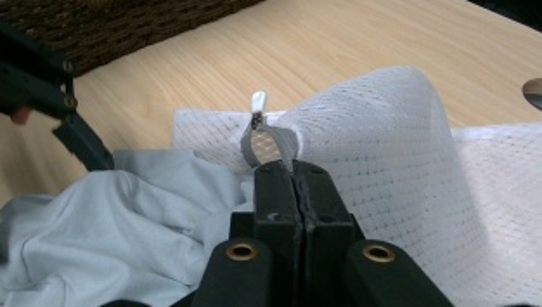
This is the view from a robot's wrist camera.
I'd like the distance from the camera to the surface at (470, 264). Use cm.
It's roughly 22.0 cm from the lens.
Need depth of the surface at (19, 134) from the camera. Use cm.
Around 30.6 cm.
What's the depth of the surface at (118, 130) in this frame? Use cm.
30.7 cm or so.
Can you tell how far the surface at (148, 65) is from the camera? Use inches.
Looks like 14.3 in.
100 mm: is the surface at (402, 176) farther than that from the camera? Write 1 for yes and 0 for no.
1
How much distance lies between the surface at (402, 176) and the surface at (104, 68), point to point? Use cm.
Around 30.0 cm.
